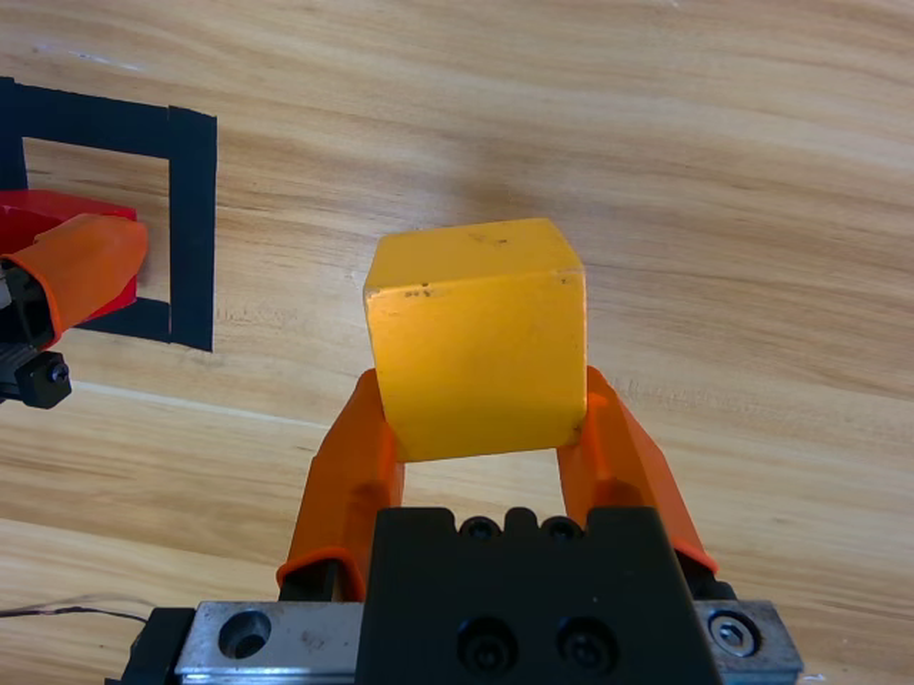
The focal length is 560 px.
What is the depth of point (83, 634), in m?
0.327
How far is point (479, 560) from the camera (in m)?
0.075
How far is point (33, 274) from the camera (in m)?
0.162
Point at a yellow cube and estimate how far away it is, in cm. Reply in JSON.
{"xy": [477, 307], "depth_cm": 11.1}
